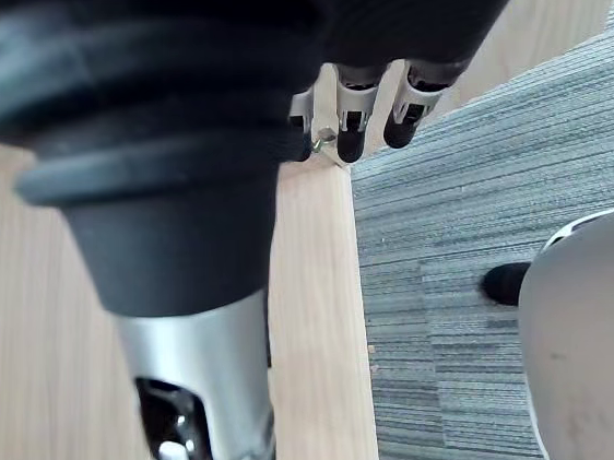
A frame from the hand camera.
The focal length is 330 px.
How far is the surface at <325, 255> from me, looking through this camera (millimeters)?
563 mm
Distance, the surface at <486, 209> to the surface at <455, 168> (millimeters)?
92 mm
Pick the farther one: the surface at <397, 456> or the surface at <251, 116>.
The surface at <397, 456>
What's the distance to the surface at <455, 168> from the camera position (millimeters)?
615 mm
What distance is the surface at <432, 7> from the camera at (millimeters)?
66 mm
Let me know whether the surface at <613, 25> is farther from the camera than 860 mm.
No
